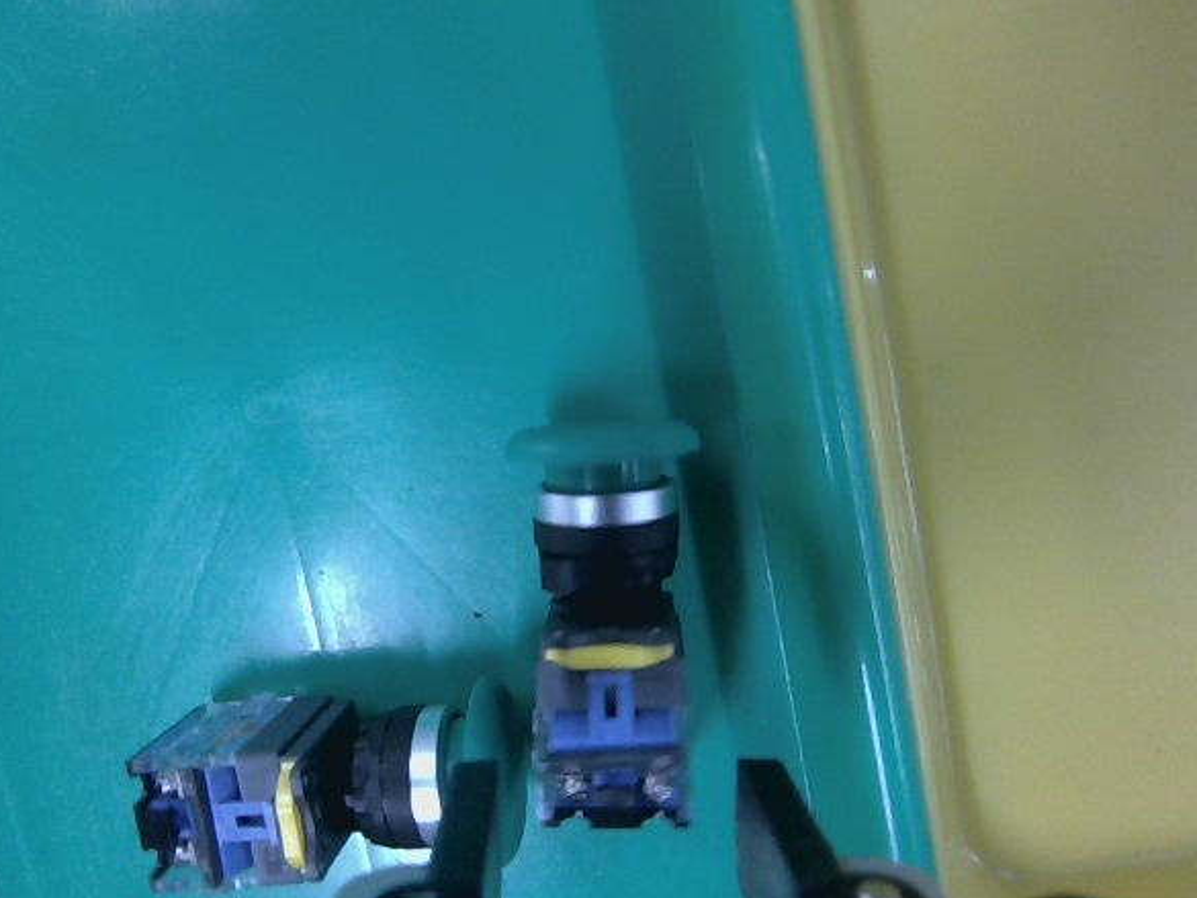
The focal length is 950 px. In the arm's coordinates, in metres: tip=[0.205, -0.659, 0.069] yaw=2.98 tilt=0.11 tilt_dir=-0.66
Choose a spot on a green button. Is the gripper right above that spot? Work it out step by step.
Green button: at (604, 641)
Spot straight below the gripper: (620, 767)
Offset right in the picture ≈ -0.002 m
Offset up in the picture ≈ 0.025 m
Picture right, in the arm's axes = (cos(yaw), sin(yaw)) = (cos(2.98), sin(2.98)) = (-0.987, 0.161)
Picture up, in the arm's axes = (-sin(yaw), cos(yaw)) = (-0.161, -0.987)
Move = offset right * picture right + offset up * picture up = -0.002 * (-0.987, 0.161) + 0.025 * (-0.161, -0.987) = (-0.002, -0.025) m
New position = tip + move = (0.205, -0.659) + (-0.002, -0.025) = (0.203, -0.684) m
Length of the move = sqrt((-0.002)^2 + (-0.025)^2) = 0.025 m
Lined up (within 0.02 m)? 0.025 >= 0.02, so no
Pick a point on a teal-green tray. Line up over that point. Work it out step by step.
Teal-green tray: at (195, 228)
Spot straight below the gripper: (620, 767)
Offset right in the picture ≈ -0.095 m
Offset up in the picture ≈ 0.113 m
Picture right, in the arm's axes = (cos(yaw), sin(yaw)) = (cos(2.98), sin(2.98)) = (-0.987, 0.161)
Picture up, in the arm's axes = (-sin(yaw), cos(yaw)) = (-0.161, -0.987)
Move = offset right * picture right + offset up * picture up = -0.095 * (-0.987, 0.161) + 0.113 * (-0.161, -0.987) = (0.076, -0.127) m
New position = tip + move = (0.205, -0.659) + (0.076, -0.127) = (0.281, -0.786) m
Length of the move = sqrt(0.076^2 + (-0.127)^2) = 0.148 m
Lined up already (within 0.02 m)? 0.148 >= 0.02, so no
